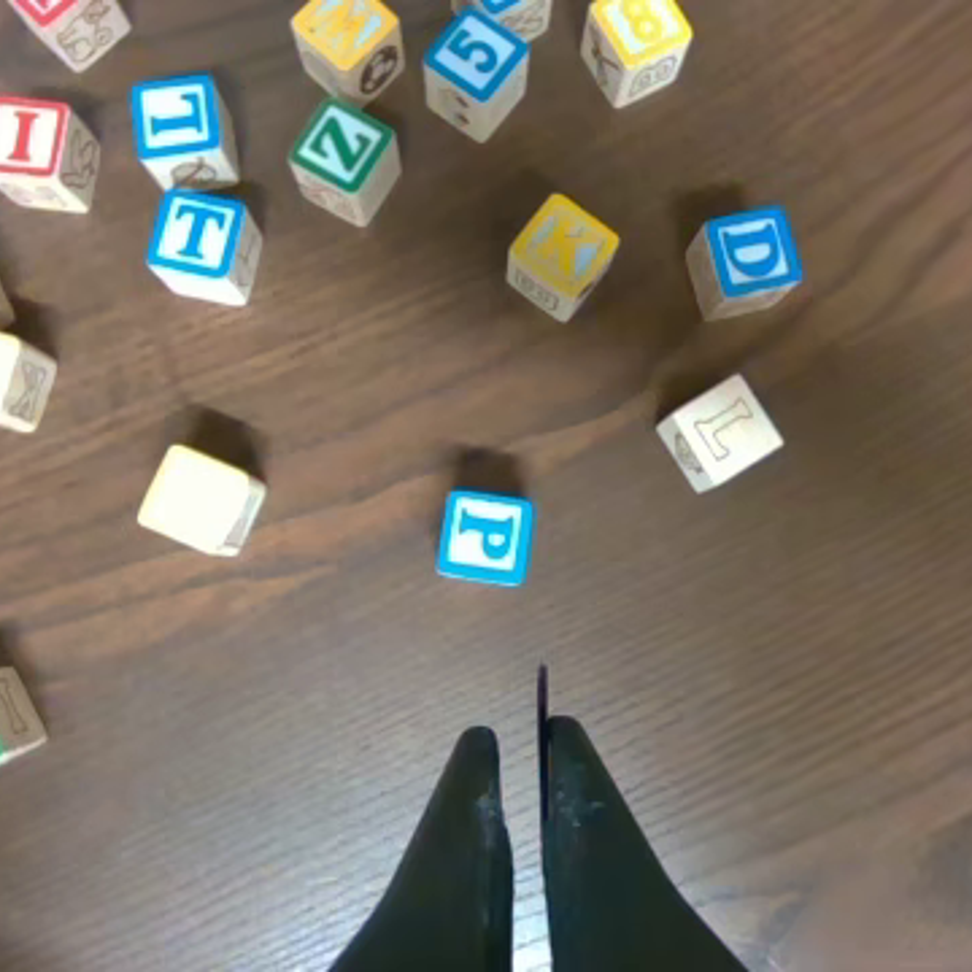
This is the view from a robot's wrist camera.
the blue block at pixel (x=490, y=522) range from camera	31 cm
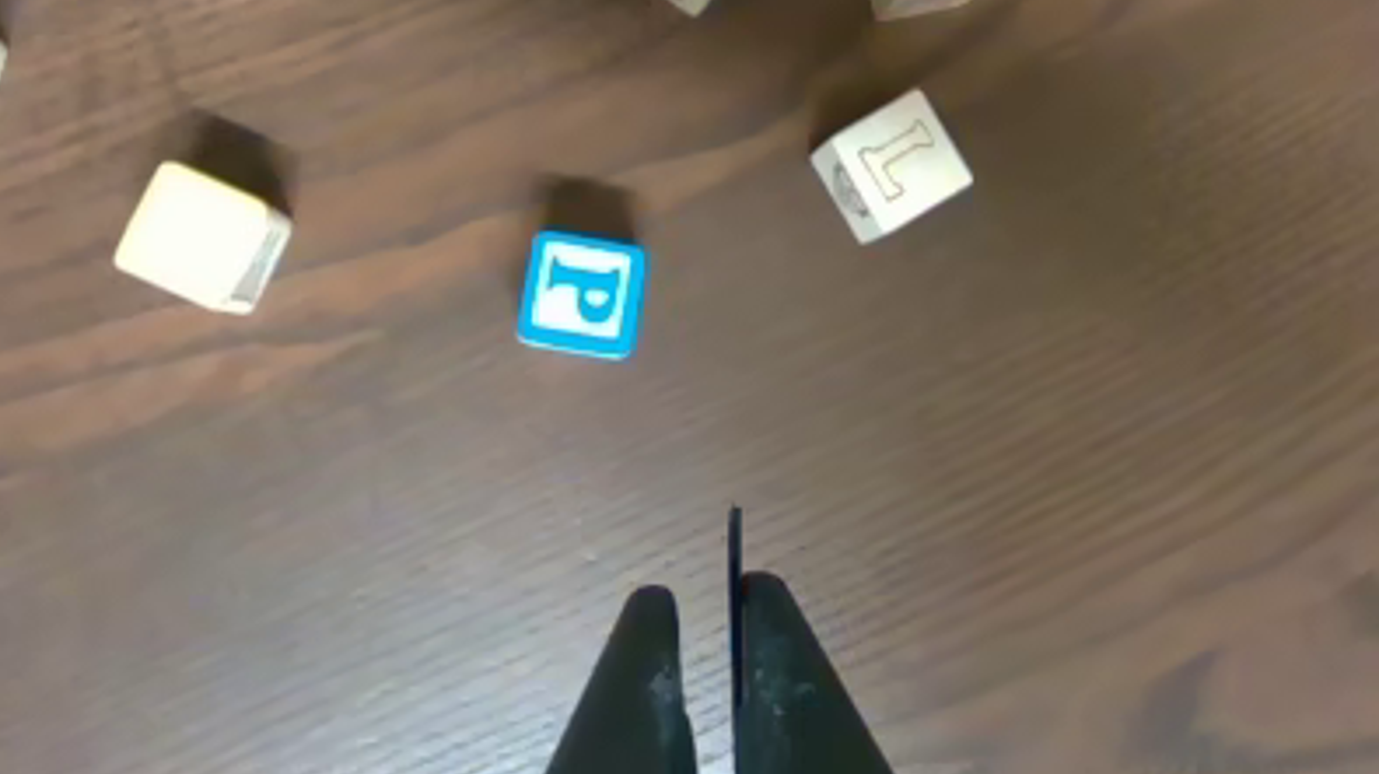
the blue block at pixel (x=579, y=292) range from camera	30 cm
